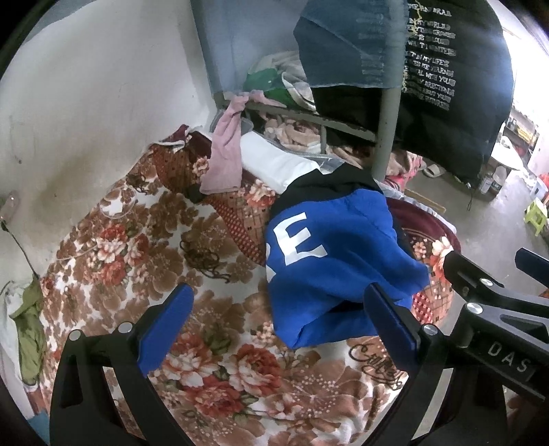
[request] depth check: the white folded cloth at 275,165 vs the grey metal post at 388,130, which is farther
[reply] The white folded cloth lies farther out.
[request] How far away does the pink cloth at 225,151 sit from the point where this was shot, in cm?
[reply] Around 75.5cm.
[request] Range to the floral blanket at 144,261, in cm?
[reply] It's 59.0cm away.
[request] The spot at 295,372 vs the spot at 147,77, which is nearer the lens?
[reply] The nearer one is the spot at 295,372.
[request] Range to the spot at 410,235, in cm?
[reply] I'd say 43.1cm.
